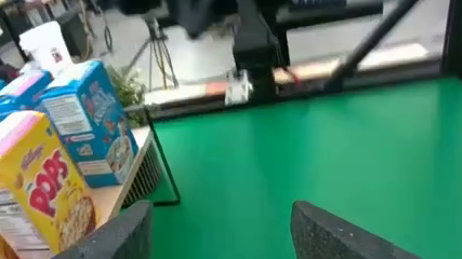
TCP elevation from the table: 29.4cm
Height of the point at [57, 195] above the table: 20.9cm
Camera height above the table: 37.3cm
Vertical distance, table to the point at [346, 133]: 0.0cm
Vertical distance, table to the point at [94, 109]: 23.8cm
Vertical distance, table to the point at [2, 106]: 26.3cm
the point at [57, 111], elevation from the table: 25.1cm
